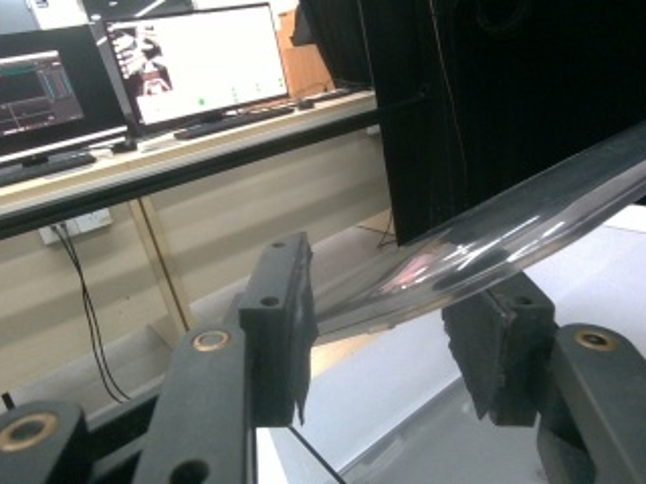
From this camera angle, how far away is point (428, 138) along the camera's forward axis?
142.5 cm

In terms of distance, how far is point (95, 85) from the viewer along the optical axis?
1.42m

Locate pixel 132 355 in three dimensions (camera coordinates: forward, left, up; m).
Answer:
(1.582, 0.681, -0.408)

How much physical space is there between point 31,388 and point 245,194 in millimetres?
1014

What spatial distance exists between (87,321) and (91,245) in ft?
0.72

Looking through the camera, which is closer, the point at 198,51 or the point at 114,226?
the point at 114,226

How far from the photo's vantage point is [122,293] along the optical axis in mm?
1296

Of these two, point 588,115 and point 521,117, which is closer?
point 588,115

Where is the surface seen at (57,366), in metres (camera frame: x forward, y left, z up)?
(1.230, 0.736, -0.345)

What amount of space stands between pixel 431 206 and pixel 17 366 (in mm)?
1313

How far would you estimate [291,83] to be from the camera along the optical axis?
6.125 feet

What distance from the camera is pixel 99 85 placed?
142.9cm

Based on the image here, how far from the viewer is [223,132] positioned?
4.772 ft

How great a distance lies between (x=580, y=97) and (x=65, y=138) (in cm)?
153.1

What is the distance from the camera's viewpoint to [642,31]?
96.7 centimetres

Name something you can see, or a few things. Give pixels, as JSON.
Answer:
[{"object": "lid", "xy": [556, 202]}]

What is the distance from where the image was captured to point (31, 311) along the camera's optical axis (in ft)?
3.81
